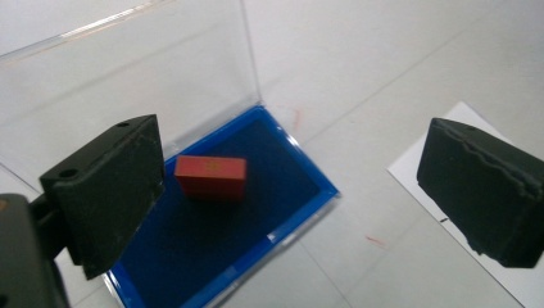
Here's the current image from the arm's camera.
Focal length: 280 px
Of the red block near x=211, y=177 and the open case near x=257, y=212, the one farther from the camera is the open case.
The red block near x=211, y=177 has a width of 3.6cm.
